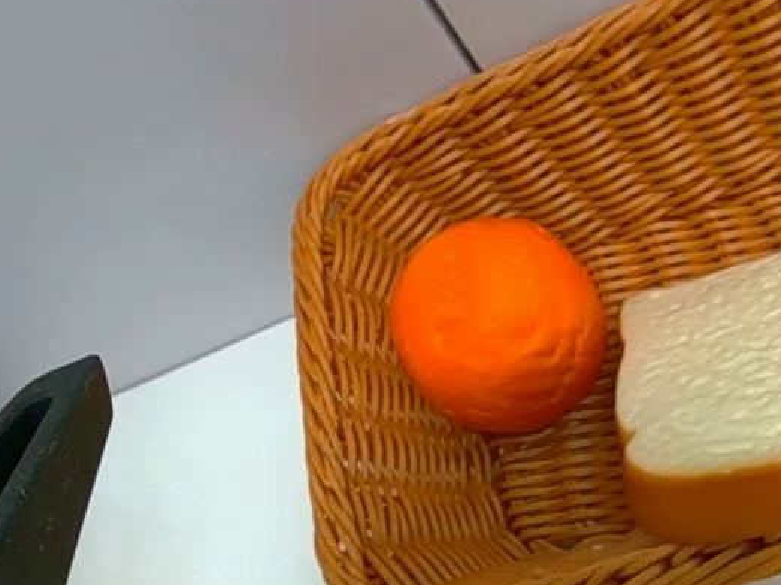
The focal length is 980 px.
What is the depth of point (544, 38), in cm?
33.9
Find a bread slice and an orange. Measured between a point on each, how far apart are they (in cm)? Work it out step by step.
Bread slice: at (751, 338), depth ≈ 28.5 cm
Orange: at (499, 338), depth ≈ 31.8 cm
Difference in the image plane ≈ 7.1 cm
Depth difference = 31.8 − 28.5 = 3.3 cm
Straight-line distance = √(difference in the image plane² + depth difference²) = √(7.1² + 3.3²) = 7.8 cm
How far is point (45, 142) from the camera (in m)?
0.358
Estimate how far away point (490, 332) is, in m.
0.318
